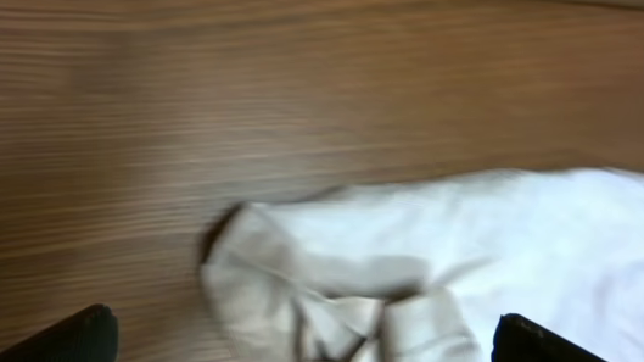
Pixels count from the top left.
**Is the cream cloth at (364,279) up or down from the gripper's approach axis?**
Down.

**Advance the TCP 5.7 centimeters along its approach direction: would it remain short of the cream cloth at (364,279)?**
Yes.

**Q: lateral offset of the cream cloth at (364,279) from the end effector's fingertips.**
3.9 centimeters to the right.

